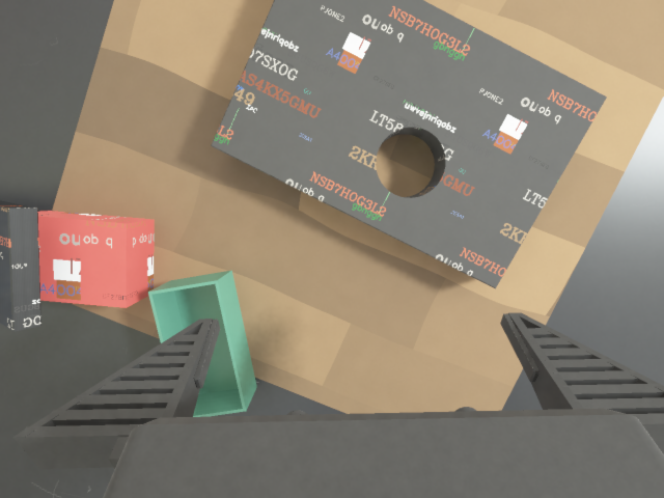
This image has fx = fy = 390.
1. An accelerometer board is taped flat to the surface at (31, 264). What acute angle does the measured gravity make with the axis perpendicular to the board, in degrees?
59
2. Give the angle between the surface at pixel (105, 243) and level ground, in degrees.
0
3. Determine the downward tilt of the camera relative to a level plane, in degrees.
81
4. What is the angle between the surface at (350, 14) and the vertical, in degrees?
90
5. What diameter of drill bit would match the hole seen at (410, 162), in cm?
3.2
